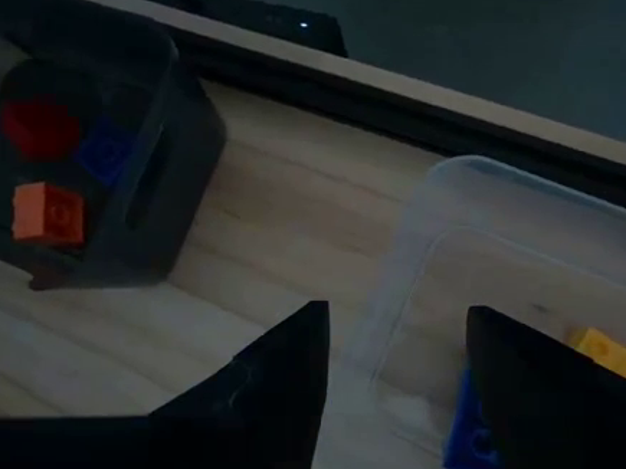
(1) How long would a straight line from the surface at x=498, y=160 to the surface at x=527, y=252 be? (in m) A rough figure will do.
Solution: 0.05
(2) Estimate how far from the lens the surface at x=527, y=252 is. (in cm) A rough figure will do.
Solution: 25
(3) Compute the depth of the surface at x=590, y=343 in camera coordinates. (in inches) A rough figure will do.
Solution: 8
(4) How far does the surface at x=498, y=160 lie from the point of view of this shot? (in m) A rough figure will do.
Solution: 0.25
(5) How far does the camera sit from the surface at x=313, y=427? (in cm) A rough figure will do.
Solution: 9
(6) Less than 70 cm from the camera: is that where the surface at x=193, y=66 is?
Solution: Yep.
